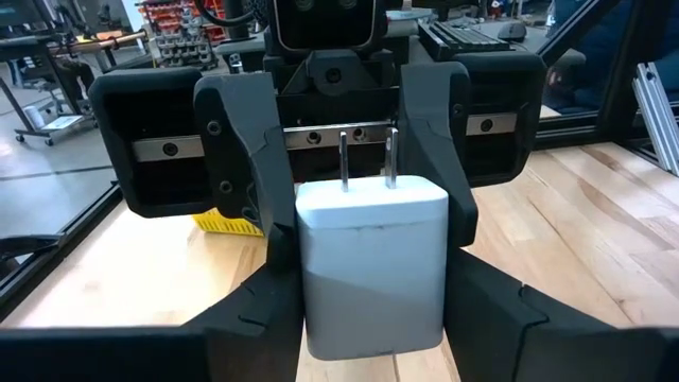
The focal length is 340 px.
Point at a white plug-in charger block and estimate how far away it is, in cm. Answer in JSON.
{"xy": [373, 226], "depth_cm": 8.0}
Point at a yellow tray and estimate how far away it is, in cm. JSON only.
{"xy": [213, 223], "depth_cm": 38.9}
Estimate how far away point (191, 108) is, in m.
0.130
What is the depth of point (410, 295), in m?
0.085
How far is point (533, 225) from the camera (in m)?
0.355
